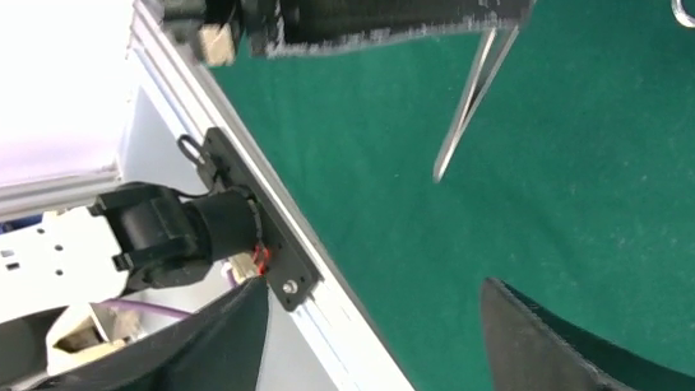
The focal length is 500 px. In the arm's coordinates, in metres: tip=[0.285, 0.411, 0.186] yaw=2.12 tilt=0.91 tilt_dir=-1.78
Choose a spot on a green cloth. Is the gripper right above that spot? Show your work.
Green cloth: at (607, 186)
Going straight down, the gripper lands at: (591, 192)
Error right in the image ~ 0.008 m
Error up in the image ~ 0.005 m
Image right, in the arm's axes = (cos(yaw), sin(yaw)) = (cos(2.12), sin(2.12)) = (-0.522, 0.853)
Image up, in the arm's axes = (-sin(yaw), cos(yaw)) = (-0.853, -0.522)
Move = error right * image right + error up * image up = 0.008 * (-0.522, 0.853) + 0.005 * (-0.853, -0.522) = (-0.008, 0.004) m
New position = tip + move = (0.285, 0.411) + (-0.008, 0.004) = (0.277, 0.415) m
Distance to move = sqrt((-0.008)**2 + 0.004**2) = 0.009 m
Lined up (within 0.02 m)? 0.009 < 0.02, so yes
